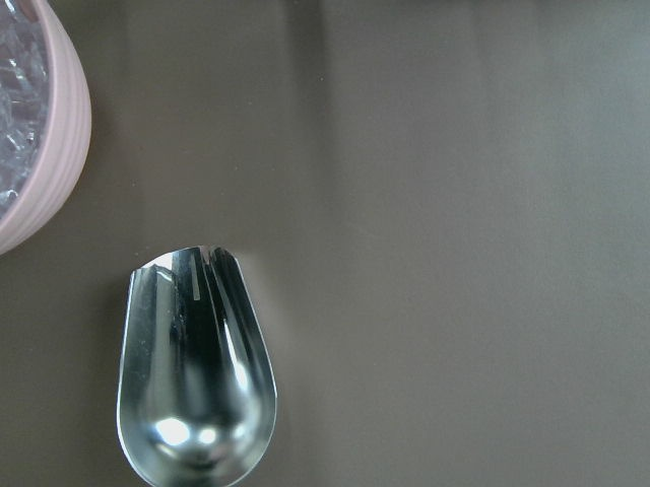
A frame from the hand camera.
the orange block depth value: Not found
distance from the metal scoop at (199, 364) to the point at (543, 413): 224 millimeters
